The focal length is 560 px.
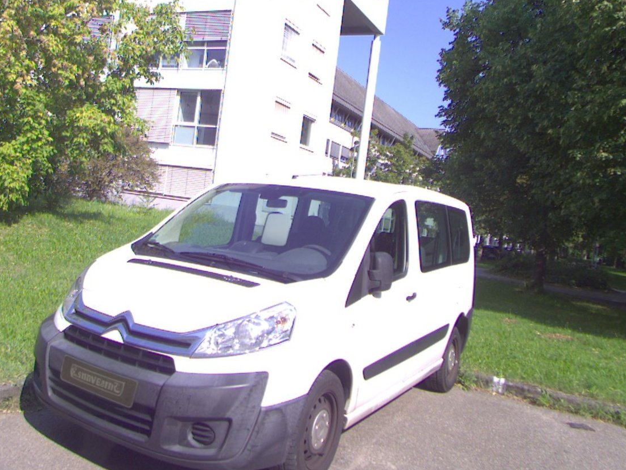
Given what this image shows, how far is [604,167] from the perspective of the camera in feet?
36.4

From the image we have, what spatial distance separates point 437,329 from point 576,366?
3111 millimetres

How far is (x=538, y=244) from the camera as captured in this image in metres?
17.3

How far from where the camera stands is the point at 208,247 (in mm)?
3999

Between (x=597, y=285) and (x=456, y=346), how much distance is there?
22.1 meters

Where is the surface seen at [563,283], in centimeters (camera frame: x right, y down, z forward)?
(1040, 195, 2538)

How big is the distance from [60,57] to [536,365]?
28.6ft

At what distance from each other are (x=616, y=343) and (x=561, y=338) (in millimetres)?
1063

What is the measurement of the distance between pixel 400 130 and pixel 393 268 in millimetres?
74316

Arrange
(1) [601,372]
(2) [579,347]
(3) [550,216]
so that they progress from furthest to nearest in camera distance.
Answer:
(3) [550,216]
(2) [579,347]
(1) [601,372]

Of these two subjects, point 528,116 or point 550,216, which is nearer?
point 528,116

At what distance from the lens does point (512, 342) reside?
8.70 metres

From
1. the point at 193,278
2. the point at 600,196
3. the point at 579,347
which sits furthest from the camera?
the point at 600,196

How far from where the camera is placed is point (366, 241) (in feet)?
12.2

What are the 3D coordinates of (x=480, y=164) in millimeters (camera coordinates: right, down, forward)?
(5405, -2254, 19372)

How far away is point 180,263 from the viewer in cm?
348

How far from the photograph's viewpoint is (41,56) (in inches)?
391

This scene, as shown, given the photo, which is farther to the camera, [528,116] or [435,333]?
[528,116]

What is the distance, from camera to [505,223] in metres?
17.2

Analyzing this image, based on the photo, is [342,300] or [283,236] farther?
[283,236]

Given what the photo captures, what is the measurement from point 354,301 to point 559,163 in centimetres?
1154

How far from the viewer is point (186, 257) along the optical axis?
3.72m

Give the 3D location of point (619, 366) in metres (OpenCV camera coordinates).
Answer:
(3.95, 1.65, 8.02)
